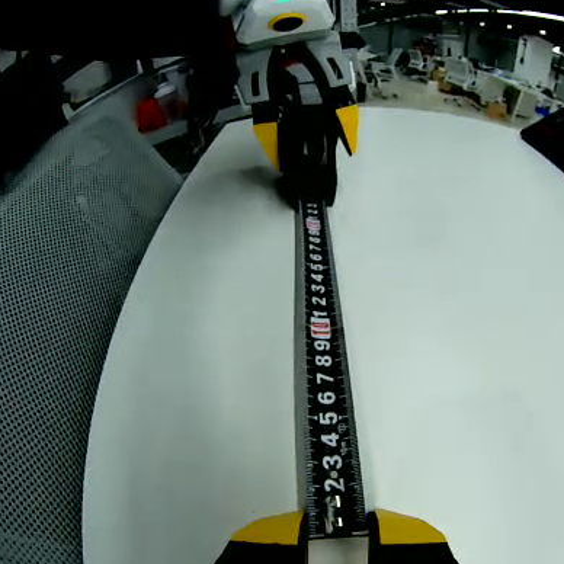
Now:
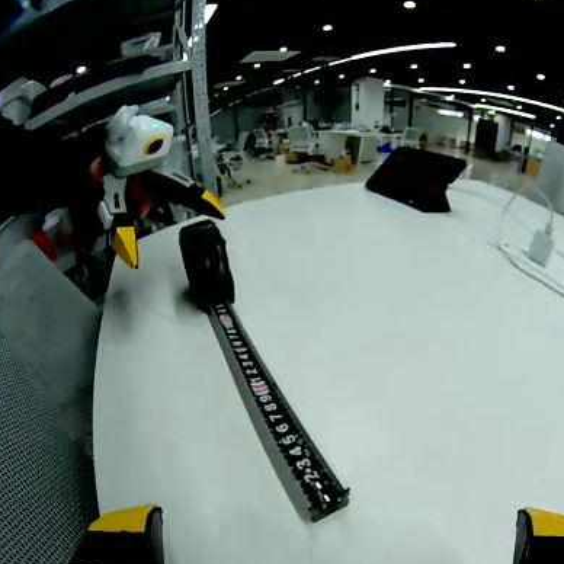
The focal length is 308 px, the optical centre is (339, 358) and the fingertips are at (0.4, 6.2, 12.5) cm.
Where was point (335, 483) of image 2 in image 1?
[359, 509]
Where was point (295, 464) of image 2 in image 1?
[322, 459]
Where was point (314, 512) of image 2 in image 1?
[313, 530]
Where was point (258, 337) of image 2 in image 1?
[343, 259]
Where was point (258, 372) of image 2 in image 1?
[326, 305]
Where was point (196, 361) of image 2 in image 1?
[263, 267]
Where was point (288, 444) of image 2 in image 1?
[325, 424]
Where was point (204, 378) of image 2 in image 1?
[259, 292]
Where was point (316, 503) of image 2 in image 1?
[321, 521]
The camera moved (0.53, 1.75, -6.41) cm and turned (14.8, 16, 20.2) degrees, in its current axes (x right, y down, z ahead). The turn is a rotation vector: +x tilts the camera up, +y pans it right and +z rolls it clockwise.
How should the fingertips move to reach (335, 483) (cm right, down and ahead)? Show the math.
In image 1: (359, 509)
Lens distortion: noticeable, but triangulation still works here
Corrected for the turn = (359, 509) rotated by (-14.8, -16, -20.2) degrees = (346, 618)
Disparity in y = 618 - 483 = 135 px
Pixels from centre = 618 - 358 = 260 px
Depth = (focal length * move down - pixels from centre * move ahead) / disparity = (308 * 1.75 - 260 * (-6.41)) / 135 = (539 - (-1666.6)) / 135 = 2205.6 / 135 = 16.3 cm
Right of the camera ≈ -0.2 cm
Down from the camera ≈ 7.0 cm
From the fingertips = (right, down, depth) - fingertips = (-0.2, 7.0, 16.3) - (0.4, 6.2, 12.5) = (-0.6, 0.8, 3.8) cm
Between the fingers? no
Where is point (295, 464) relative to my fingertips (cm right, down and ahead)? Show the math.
In image 1: (322, 459)
Lens distortion: small
Corrected for the turn = (322, 459) rotated by (-14.8, -16, -20.2) degrees = (284, 579)
Disparity in y = 579 - 464 = 115 px
Pixels from centre = 579 - 358 = 221 px
Depth = (focal length * move down - pixels from centre * move ahead) / disparity = (308 * 1.75 - 221 * (-6.41)) / 115 = (539 - (-1416.61)) / 115 = 1955.61 / 115 = 17.0 cm
Right of the camera ≈ -2.5 cm
Down from the camera ≈ 6.1 cm
From the fingertips = (right, down, depth) - fingertips = (-2.5, 6.1, 17.0) - (0.4, 6.2, 12.5) = (-2.9, -0.1, 4.5) cm
Between the fingers? no
